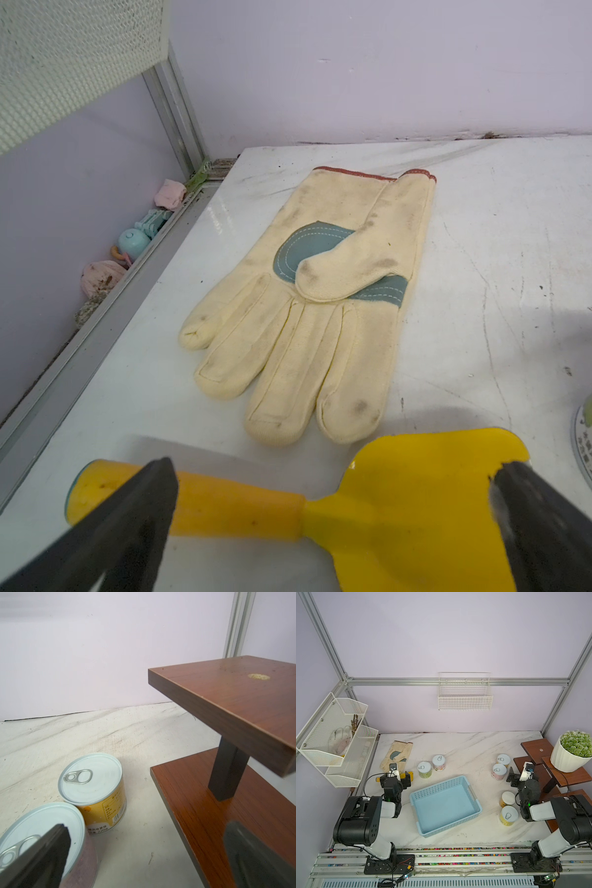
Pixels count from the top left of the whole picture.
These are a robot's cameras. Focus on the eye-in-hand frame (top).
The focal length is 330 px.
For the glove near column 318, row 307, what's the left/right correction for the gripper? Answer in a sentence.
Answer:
The left-right offset of the glove near column 318, row 307 with respect to the end effector is 0.5 inches left.
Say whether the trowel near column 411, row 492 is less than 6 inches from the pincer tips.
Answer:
Yes
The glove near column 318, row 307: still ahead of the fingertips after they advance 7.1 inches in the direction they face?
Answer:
No
